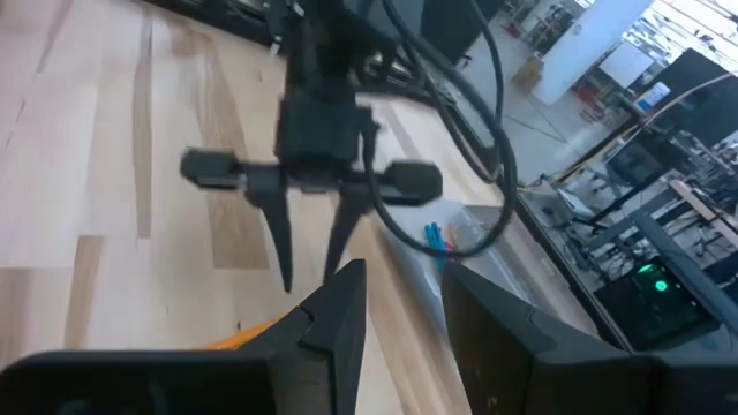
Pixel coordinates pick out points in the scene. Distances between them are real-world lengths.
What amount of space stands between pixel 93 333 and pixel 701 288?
9.713ft

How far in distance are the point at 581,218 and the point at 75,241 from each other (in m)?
3.581

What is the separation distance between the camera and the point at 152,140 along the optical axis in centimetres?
34.2

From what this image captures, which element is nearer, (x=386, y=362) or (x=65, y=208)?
(x=65, y=208)

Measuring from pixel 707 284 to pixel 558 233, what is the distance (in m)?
0.985

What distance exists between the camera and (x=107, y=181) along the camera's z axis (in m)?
0.292

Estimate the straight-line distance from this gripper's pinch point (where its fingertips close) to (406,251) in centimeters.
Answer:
29.1

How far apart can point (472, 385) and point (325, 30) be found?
0.731 ft

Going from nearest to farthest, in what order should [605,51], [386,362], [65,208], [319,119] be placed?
[319,119] → [65,208] → [386,362] → [605,51]

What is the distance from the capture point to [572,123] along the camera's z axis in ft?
13.669

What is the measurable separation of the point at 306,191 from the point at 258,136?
0.176 m

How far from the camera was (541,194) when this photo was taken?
335.7 centimetres

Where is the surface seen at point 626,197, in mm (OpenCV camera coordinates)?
(2152, -104, 3118)

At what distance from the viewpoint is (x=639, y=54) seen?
3744 mm

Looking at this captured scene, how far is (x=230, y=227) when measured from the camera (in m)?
0.325

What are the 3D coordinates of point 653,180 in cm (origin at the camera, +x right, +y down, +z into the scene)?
(227.2, -23.8, 298.1)

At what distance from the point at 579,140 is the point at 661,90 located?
109.2 centimetres

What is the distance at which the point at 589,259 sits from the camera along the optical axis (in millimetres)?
2978

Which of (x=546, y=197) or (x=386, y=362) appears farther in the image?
(x=546, y=197)

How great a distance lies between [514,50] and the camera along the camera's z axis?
4.522 meters

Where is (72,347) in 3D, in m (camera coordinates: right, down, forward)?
(-0.171, 0.079, 0.213)

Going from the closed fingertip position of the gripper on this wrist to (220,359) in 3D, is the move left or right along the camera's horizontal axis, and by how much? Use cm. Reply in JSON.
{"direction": "left", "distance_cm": 2.5}

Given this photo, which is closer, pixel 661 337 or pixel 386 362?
pixel 386 362

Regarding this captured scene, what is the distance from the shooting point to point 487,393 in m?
0.076

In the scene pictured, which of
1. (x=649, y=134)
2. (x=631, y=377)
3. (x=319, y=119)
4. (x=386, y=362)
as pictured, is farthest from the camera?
(x=649, y=134)

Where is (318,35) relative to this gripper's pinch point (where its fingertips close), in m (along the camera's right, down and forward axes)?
(-0.044, -0.133, 0.137)

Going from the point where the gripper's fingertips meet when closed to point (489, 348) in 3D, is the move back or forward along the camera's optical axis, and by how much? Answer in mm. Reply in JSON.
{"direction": "back", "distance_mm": 34}
